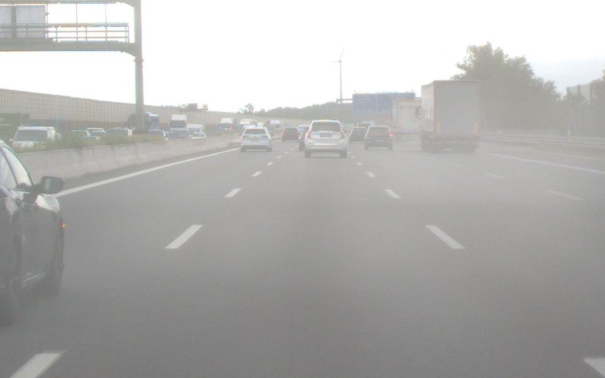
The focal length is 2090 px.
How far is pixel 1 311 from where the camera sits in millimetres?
13848

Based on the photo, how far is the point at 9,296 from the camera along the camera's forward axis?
1326 centimetres

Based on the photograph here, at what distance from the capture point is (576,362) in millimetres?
13590

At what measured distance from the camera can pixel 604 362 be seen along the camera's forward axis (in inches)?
538
